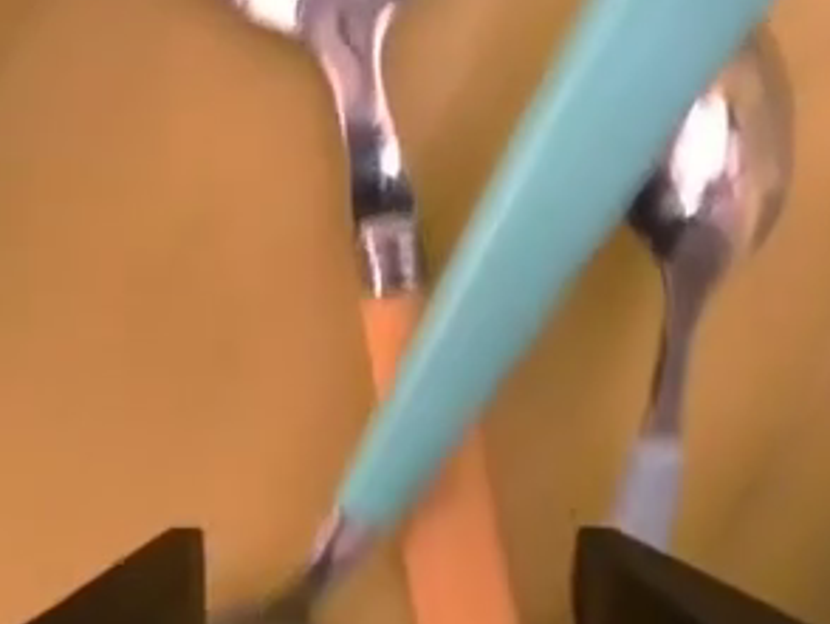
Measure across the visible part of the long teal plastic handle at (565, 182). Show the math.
Real size: about 1.8 cm
Edges: (510, 144), (619, 220)
Size in pixels = sqrt((619 - 510)^2 + (220 - 144)^2) = 133 px
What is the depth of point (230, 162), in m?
0.136
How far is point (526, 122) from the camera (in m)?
0.121
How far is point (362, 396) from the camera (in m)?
0.151
